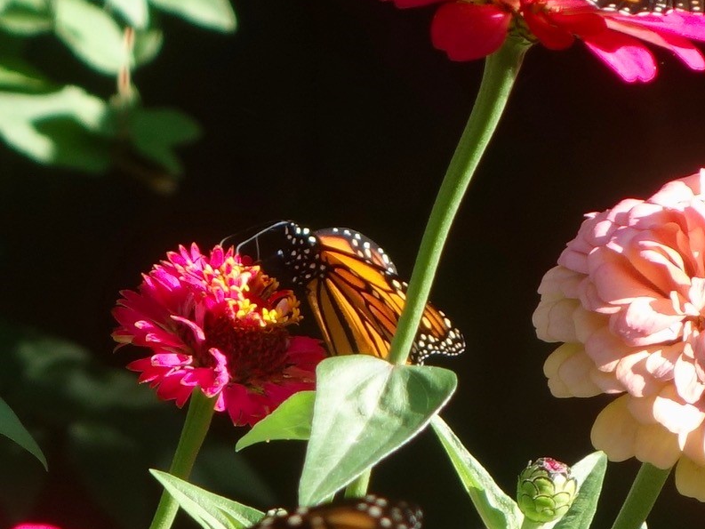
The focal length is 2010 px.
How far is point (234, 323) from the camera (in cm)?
39.7
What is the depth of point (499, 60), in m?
0.345
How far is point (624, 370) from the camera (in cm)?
35.6
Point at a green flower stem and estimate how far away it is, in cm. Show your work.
Position in the image: (455, 186)
Edge pixels: (391, 362), (513, 39)
Span in the image = sqrt((513 - 391)**2 + (362 - 39)**2) = 345 px
Physical span ~ 5.8 cm
Depth = focal length * physical span / span in the image = 2010 * 5.8 / 345 = 33.8 cm
